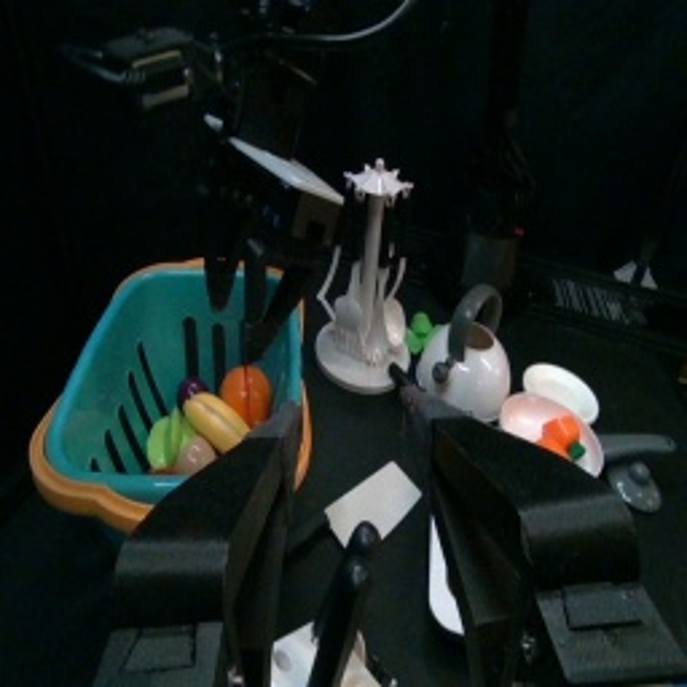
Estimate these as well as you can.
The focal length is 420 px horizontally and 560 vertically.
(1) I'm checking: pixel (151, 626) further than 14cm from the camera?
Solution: Nope.
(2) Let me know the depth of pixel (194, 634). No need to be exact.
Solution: About 7cm.
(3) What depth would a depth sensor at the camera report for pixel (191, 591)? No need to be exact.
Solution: About 7cm.
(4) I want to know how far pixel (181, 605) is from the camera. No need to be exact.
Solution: About 7cm.
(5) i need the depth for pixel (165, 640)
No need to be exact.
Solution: About 7cm.
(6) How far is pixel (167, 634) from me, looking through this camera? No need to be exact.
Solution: About 7cm.
